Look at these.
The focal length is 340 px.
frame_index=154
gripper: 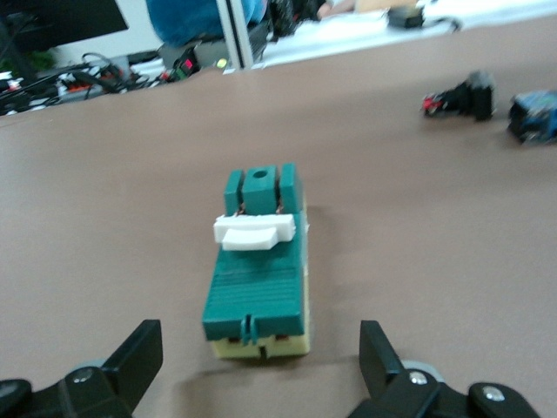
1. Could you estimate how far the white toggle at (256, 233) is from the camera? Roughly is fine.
17 centimeters
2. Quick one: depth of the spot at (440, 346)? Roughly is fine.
15 centimeters
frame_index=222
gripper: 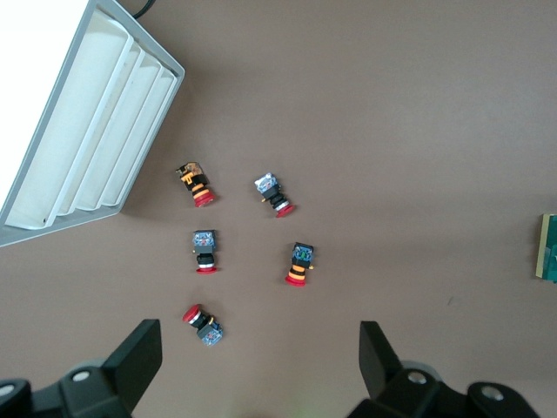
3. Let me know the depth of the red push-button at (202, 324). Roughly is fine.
63 centimeters
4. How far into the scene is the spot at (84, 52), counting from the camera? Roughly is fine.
34 centimeters
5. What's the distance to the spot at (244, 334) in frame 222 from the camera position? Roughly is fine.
65 centimeters
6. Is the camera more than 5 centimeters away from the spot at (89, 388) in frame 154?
Yes
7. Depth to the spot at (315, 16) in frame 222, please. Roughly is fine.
57 centimeters
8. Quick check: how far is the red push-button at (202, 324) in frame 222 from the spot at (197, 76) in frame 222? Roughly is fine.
45 centimeters
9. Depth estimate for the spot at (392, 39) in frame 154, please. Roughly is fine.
75 centimeters
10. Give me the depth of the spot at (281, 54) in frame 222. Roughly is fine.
58 centimeters
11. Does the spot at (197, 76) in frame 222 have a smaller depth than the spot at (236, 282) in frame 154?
No
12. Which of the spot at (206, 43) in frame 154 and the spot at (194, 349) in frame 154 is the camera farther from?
The spot at (206, 43) in frame 154
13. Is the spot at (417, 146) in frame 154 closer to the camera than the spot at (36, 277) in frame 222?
Yes
